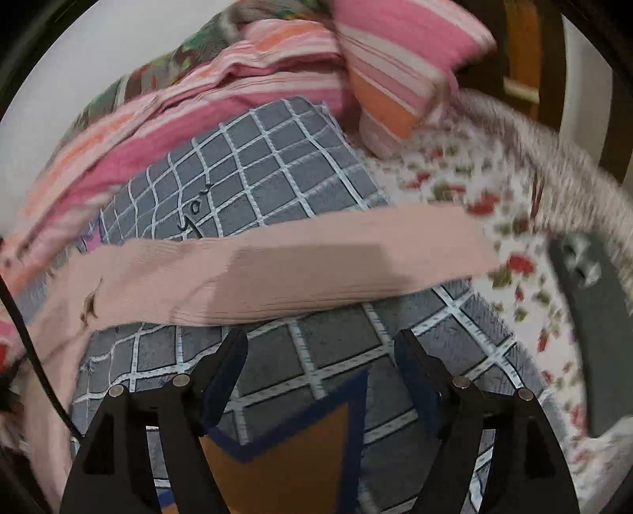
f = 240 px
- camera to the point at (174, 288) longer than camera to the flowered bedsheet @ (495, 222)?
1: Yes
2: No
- 1
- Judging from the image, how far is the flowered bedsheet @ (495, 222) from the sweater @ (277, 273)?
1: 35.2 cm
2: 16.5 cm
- 2
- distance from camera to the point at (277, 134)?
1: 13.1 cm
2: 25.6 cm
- 2
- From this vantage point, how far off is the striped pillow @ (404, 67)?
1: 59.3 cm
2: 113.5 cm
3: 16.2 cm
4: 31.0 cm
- 3
